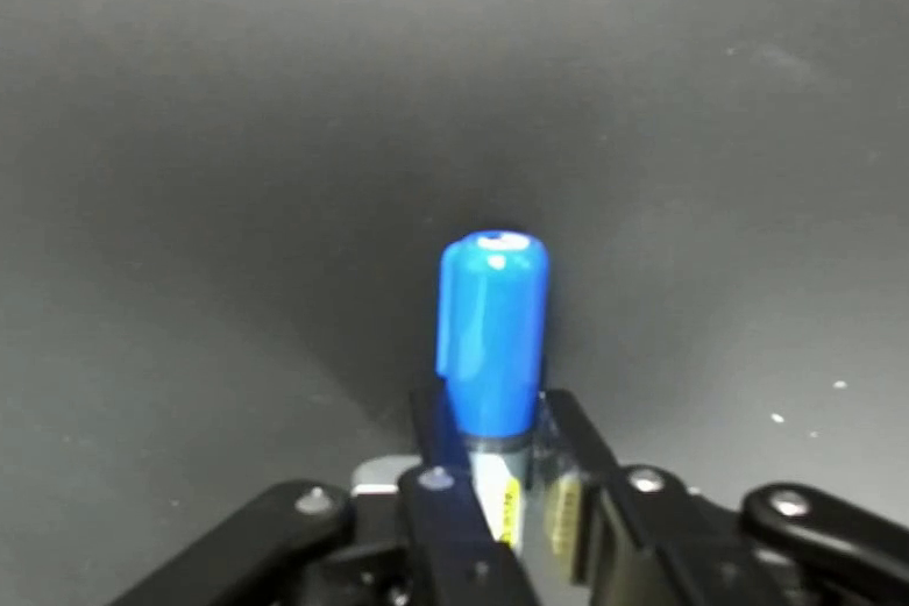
Width of the blue cap please.
20 millimeters
The blue cap length?
A) 65 millimeters
B) 40 millimeters
B
Say the depth of the blue cap.
A) 432 millimeters
B) 258 millimeters
C) 155 millimeters
C
